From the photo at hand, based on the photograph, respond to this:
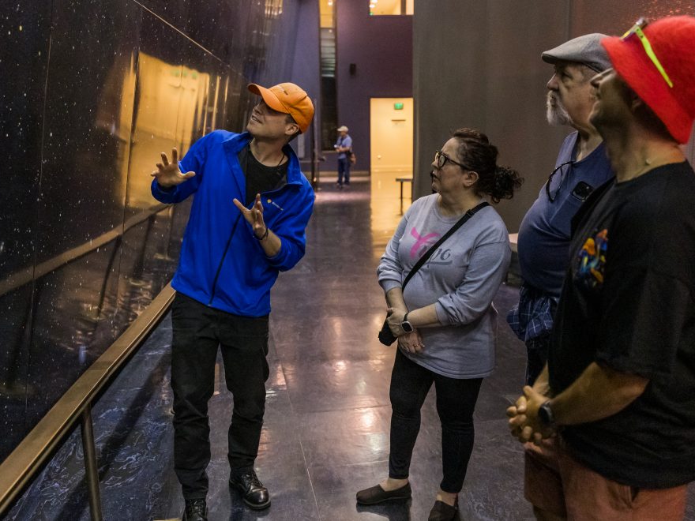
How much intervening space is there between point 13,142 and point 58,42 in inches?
20.3

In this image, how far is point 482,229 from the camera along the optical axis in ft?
8.60

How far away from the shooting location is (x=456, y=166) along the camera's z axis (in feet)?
8.63

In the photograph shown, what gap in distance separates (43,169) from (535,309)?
1.83 m

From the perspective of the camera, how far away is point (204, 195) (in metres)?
2.80

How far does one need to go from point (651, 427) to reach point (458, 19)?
8.47 metres

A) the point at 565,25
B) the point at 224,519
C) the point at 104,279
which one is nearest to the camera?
the point at 224,519

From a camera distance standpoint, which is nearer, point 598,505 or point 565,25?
point 598,505

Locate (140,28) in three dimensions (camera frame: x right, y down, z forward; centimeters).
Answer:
(-116, -131, 372)

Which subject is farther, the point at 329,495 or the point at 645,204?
the point at 329,495

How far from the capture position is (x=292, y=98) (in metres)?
2.78

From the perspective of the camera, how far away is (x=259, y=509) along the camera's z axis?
119 inches

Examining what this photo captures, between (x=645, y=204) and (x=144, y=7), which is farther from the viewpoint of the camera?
(x=144, y=7)

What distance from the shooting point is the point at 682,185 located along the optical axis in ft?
4.33

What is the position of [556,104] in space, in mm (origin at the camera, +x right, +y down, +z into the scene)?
(724, -541, 2300)

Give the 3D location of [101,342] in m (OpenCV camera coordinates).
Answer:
(-1.28, 0.42, 3.44)

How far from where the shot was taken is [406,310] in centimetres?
277

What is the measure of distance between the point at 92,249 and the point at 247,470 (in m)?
1.29

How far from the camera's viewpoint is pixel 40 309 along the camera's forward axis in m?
2.49

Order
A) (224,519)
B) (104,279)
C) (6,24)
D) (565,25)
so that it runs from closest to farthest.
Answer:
(6,24) → (224,519) → (104,279) → (565,25)

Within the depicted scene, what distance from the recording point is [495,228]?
2.62 m

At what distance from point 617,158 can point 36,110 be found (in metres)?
1.85

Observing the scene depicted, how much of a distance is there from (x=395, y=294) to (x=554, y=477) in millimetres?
1119
